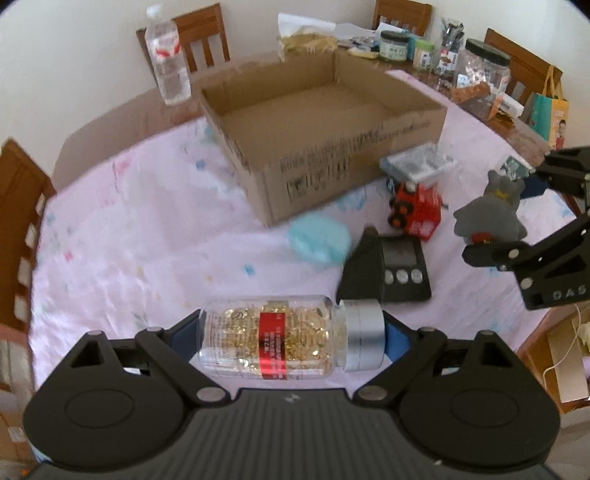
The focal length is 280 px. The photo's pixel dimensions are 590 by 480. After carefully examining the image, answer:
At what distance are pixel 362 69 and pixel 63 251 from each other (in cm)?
51.1

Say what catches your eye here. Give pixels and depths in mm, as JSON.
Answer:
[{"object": "open cardboard box", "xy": [354, 155], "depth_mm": 247}, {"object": "pink tablecloth", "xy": [140, 229], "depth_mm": 281}]

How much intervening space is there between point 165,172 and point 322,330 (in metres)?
0.31

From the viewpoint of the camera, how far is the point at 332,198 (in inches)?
11.09

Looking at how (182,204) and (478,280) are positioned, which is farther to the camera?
(182,204)

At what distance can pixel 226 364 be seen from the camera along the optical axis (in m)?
0.12

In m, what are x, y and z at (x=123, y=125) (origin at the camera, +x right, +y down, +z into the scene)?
(-0.351, -0.255, 0.451)

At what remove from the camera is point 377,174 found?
0.29 metres

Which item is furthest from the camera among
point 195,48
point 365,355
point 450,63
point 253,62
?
point 195,48

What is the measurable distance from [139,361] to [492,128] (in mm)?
571

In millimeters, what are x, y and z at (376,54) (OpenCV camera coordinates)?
(210, -483, 538)

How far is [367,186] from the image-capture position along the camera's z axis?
0.965 ft

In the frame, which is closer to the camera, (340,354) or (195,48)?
(340,354)

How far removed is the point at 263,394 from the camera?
5.6 centimetres

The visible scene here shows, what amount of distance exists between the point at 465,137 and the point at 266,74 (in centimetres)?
33.1

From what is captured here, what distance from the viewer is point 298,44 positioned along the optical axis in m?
0.49

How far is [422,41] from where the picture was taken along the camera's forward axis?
455 millimetres

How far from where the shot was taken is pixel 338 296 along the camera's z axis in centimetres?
21.5
